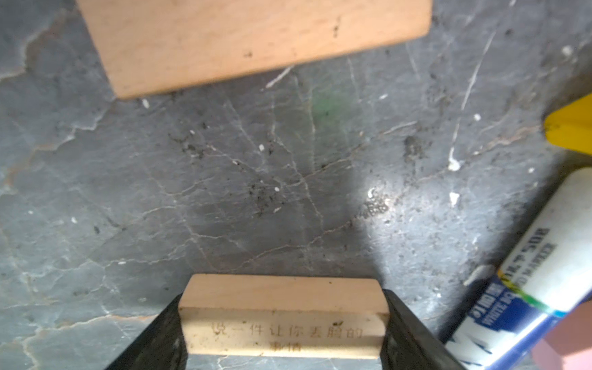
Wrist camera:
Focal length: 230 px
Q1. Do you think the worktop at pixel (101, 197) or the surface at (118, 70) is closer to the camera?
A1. the surface at (118, 70)

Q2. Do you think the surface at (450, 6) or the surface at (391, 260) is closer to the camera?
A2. the surface at (450, 6)

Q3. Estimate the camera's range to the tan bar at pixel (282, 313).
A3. about 8.1 cm

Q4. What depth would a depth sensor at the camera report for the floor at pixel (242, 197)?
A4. about 8.0 cm

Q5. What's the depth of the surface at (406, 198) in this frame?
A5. about 8.4 cm

